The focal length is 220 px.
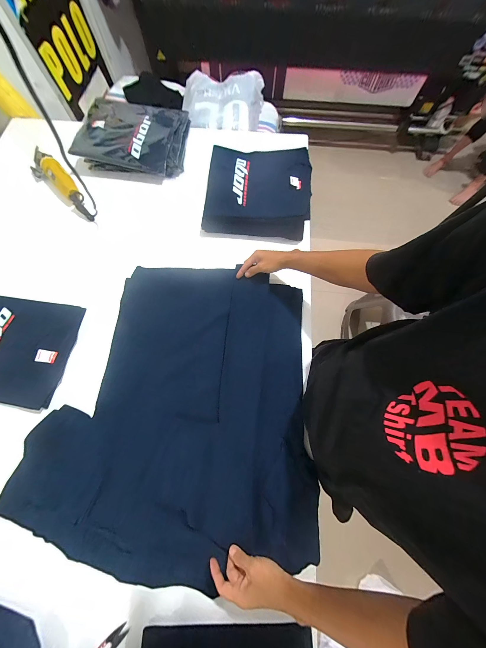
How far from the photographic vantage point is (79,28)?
53.39 inches

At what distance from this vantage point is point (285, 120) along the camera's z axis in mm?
1790

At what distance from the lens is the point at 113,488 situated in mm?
497

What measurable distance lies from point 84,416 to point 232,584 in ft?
1.583

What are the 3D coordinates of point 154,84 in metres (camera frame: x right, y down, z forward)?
(-0.418, -1.128, 1.030)

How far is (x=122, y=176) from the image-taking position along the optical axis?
0.811 meters

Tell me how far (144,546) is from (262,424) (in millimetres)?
351

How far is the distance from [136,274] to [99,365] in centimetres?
28.4

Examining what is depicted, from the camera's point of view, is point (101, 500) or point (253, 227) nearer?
point (101, 500)

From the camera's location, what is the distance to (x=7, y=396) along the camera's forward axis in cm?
57.0

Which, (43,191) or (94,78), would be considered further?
(94,78)

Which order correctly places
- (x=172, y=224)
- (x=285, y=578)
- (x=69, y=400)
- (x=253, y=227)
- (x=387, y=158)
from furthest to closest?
1. (x=387, y=158)
2. (x=172, y=224)
3. (x=253, y=227)
4. (x=69, y=400)
5. (x=285, y=578)

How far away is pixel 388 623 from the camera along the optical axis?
1.022ft

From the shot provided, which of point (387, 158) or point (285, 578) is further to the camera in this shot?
point (387, 158)

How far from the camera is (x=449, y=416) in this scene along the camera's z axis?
0.723ft

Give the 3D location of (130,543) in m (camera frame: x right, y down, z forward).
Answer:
(-0.241, 0.470, 0.468)

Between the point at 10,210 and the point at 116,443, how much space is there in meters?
0.891

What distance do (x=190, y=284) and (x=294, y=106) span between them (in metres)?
2.115

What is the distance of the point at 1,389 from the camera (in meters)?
0.573

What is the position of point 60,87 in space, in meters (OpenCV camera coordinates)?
(-1.070, -1.392, 1.285)

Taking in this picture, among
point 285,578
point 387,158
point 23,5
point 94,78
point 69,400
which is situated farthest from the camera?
point 387,158

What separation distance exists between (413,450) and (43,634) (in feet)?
2.612

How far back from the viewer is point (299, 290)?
0.662 metres
